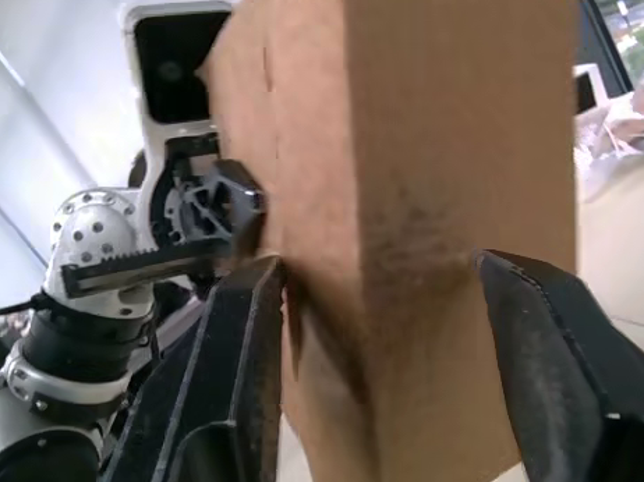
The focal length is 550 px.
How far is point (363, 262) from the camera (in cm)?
8.9
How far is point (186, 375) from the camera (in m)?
0.06
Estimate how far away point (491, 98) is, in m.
0.10
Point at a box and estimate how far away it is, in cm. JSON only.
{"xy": [391, 81], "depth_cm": 8.9}
